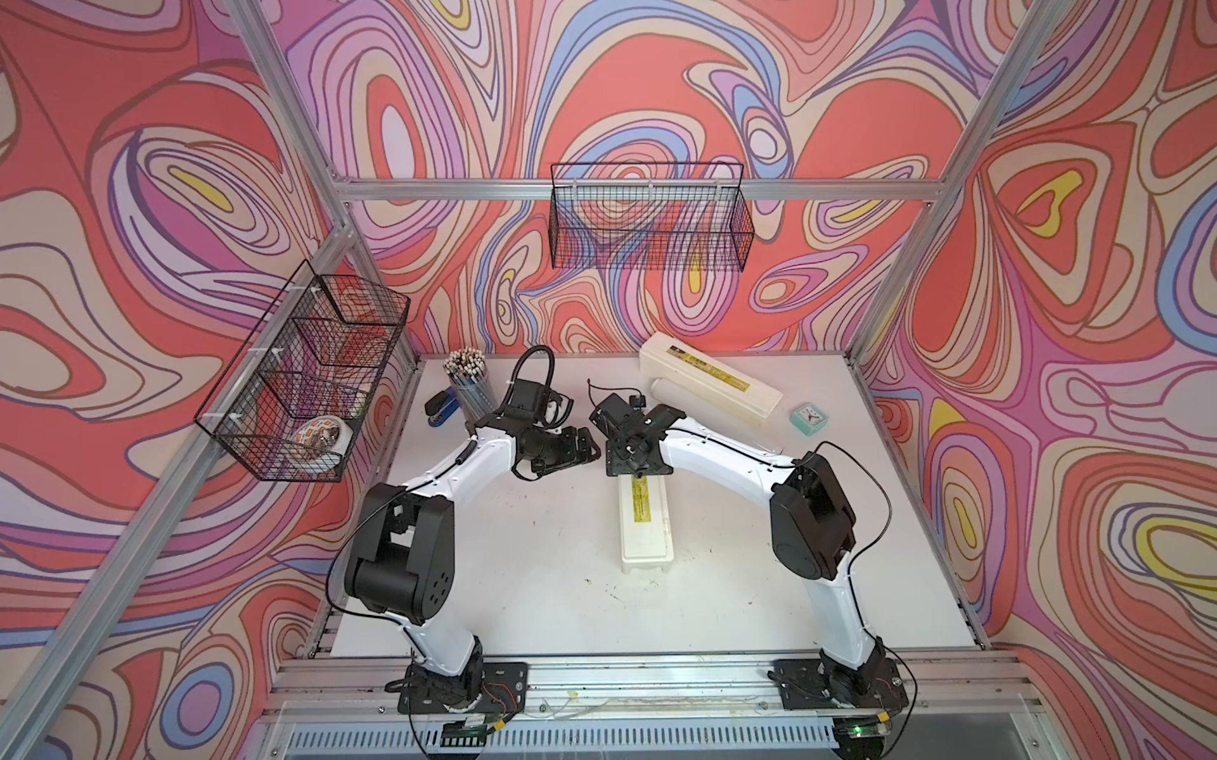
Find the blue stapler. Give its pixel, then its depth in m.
(438, 405), 1.064 m
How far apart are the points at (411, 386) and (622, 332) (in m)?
0.57
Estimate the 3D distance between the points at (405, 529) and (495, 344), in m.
0.78
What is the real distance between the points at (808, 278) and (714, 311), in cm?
22.9
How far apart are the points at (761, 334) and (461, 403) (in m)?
0.77
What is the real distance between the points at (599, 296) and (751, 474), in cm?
69.8
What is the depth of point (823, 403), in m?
1.12
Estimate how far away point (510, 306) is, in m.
1.15
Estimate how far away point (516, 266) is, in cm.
106.9
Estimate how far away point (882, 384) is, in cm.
116.0
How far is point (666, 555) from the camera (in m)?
0.81
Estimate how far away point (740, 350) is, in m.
1.27
